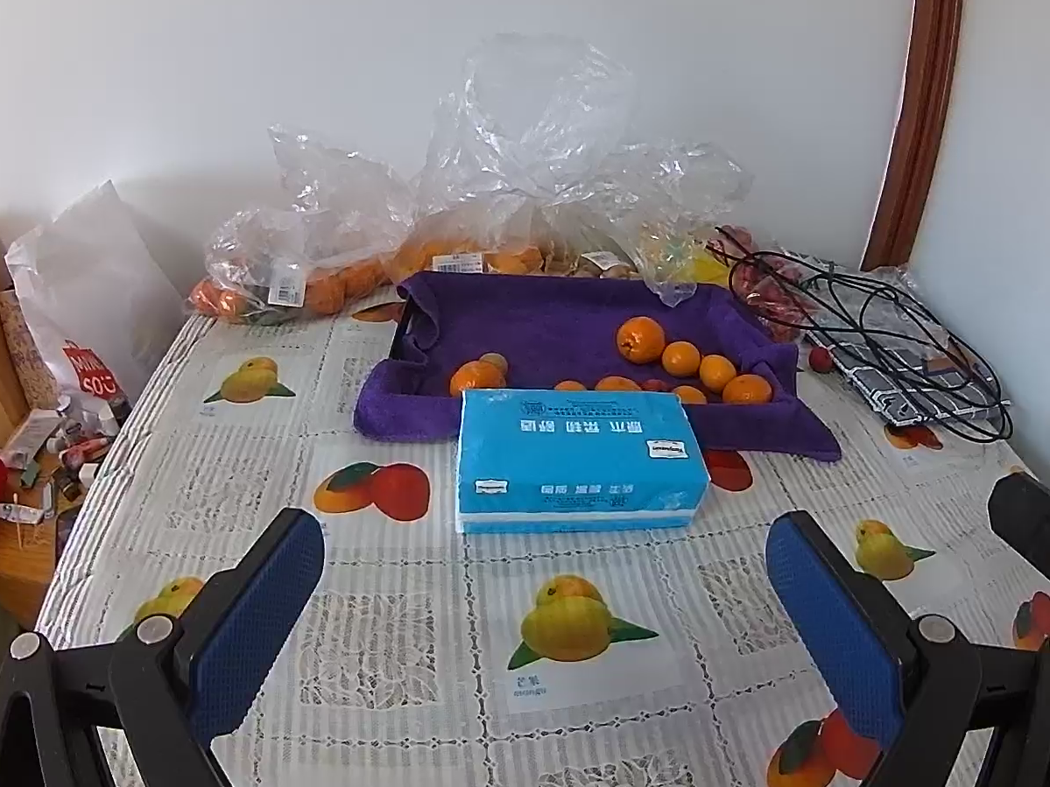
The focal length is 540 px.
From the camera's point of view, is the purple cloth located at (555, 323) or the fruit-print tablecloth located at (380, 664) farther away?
The purple cloth
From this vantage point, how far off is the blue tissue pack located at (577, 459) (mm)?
318 millimeters
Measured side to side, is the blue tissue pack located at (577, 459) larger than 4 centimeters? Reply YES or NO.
YES
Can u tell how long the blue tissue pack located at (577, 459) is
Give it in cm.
15.2 centimeters
